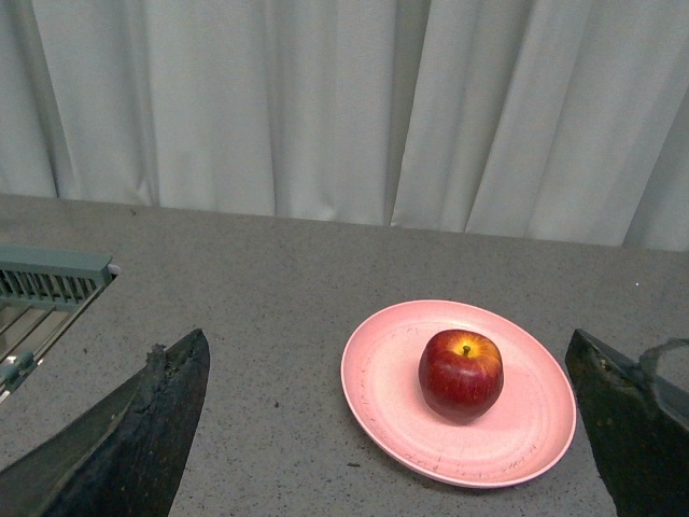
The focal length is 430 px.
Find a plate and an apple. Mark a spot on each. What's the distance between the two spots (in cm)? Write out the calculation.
Plate: at (520, 438), depth ≈ 39.7 cm
Apple: at (460, 365), depth ≈ 37.6 cm
Difference in the image plane ≈ 9.7 cm
Depth difference = 39.7 − 37.6 = 2.1 cm
Straight-line distance = √(difference in the image plane² + depth difference²) = √(9.7² + 2.1²) = 9.9 cm
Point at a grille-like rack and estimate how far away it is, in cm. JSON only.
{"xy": [48, 285], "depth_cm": 60.8}
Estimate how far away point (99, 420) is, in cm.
6.9
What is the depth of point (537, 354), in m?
0.465
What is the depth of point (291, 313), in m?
0.537
